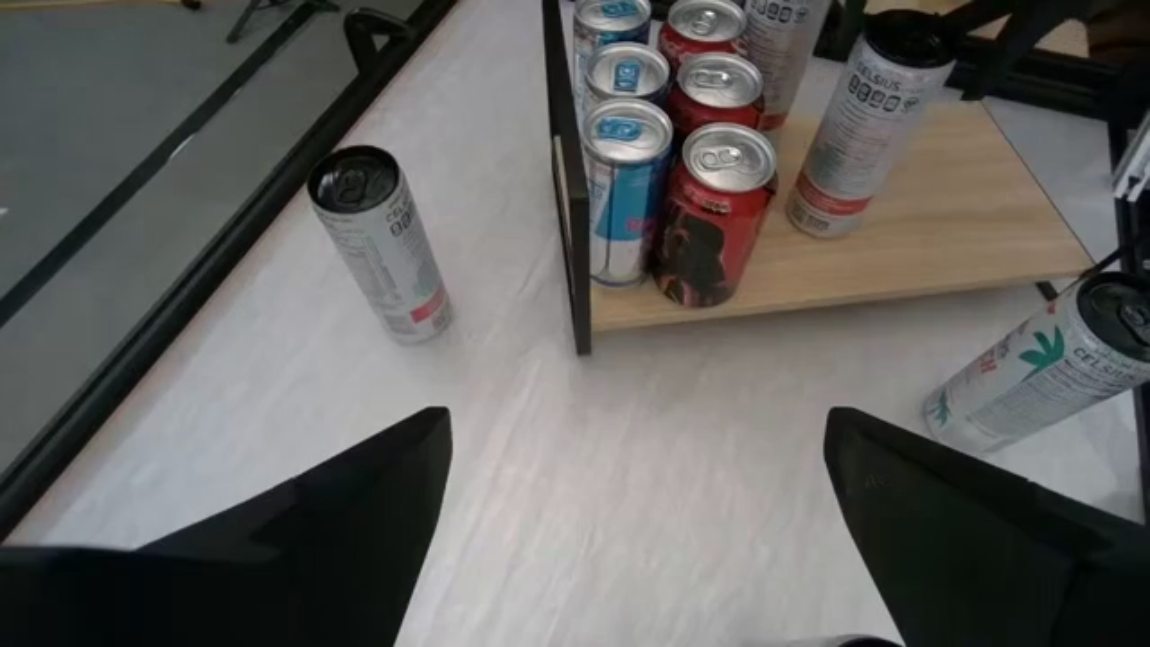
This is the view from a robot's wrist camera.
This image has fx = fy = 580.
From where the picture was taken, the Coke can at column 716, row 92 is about three hundred fifty-nine millimetres away.
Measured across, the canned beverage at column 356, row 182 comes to fifty-three millimetres.
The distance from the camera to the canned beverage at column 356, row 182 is three hundred thirty-nine millimetres.
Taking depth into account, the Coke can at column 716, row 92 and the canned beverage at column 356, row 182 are two hundred twenty-four millimetres apart.
